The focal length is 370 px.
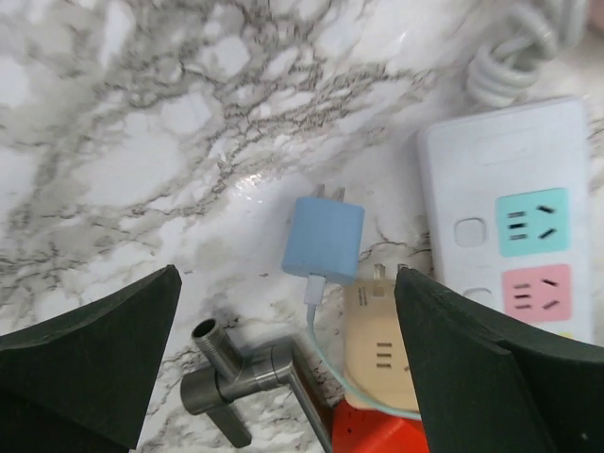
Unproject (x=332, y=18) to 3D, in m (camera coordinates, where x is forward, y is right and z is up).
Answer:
(0.210, 0.016, 0.122)

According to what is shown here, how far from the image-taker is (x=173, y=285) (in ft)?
0.47

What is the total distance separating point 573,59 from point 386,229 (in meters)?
0.14

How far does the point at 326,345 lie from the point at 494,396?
196 millimetres

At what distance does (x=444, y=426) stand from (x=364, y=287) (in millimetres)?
127

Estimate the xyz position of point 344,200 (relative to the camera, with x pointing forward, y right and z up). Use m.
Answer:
(0.235, 0.026, 0.019)

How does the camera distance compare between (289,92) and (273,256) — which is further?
(273,256)

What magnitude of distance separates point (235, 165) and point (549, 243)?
0.19 m

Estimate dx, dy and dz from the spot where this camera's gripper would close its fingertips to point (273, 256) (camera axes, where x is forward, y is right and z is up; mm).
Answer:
(100, -15, 2)

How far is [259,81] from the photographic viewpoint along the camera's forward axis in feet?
0.73

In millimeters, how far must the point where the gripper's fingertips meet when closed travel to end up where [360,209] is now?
81

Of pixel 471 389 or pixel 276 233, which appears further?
pixel 276 233

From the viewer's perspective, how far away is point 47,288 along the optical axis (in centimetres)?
27.5

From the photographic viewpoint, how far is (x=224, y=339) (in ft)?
0.79

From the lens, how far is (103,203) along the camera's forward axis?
253 millimetres

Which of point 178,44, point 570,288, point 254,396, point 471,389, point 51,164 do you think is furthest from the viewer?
point 254,396

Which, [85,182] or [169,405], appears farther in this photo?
[169,405]

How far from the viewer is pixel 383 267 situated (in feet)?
0.77

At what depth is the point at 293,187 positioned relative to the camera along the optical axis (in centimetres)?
23.7

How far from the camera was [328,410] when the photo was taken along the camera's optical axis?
0.880ft

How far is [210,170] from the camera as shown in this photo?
0.24m

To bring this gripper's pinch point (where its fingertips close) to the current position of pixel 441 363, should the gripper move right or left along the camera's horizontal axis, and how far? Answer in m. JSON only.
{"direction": "right", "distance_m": 0.044}

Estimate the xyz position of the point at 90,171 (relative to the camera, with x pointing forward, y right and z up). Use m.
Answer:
(0.248, -0.145, 0.040)

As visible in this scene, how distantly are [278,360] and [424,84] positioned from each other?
194 mm

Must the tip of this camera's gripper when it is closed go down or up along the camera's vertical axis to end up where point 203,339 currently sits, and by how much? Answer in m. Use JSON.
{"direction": "down", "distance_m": 0.050}

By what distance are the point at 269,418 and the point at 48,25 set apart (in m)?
0.31

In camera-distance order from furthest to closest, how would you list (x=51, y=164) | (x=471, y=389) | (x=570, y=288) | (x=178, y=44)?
(x=51, y=164), (x=178, y=44), (x=570, y=288), (x=471, y=389)
